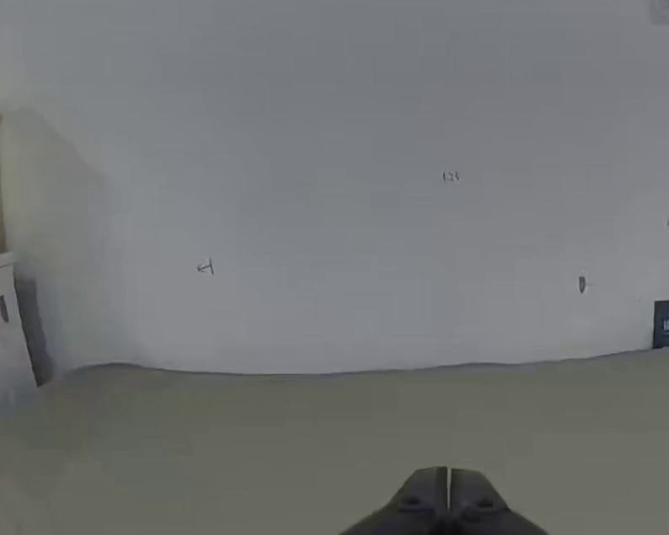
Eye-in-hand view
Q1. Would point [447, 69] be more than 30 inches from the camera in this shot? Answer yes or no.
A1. yes

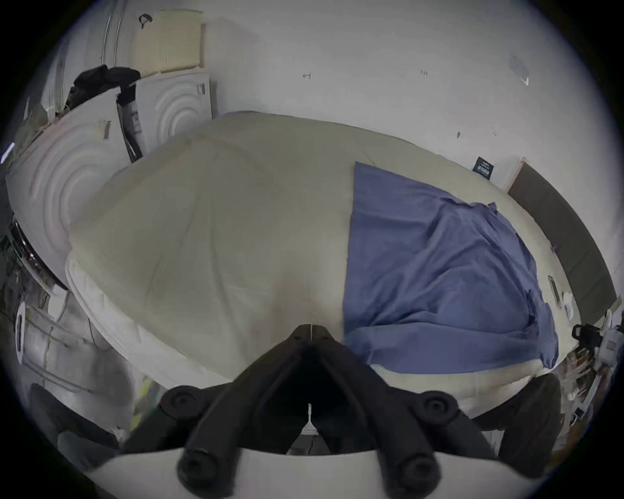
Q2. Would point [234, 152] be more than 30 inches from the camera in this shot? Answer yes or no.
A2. no

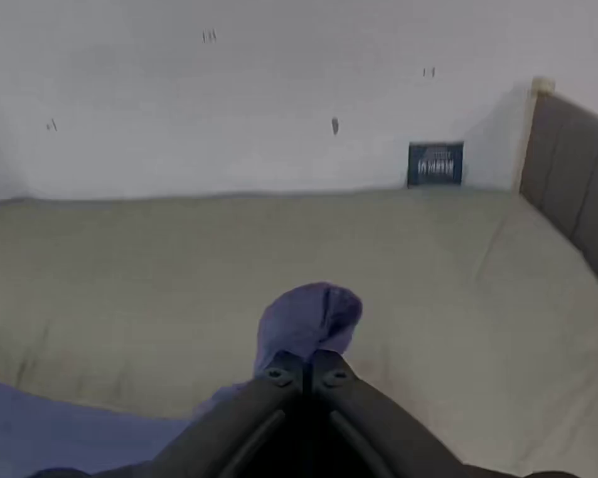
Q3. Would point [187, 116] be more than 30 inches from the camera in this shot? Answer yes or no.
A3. yes

